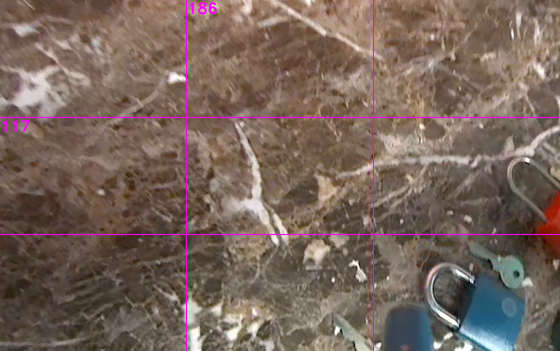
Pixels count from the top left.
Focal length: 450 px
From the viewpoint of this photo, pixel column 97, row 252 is 24.7 cm away.
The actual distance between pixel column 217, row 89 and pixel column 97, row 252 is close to 10.0 cm.
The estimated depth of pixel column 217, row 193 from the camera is 26.1 cm.
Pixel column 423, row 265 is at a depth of 25.7 cm.
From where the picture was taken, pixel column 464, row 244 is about 26.4 cm away.
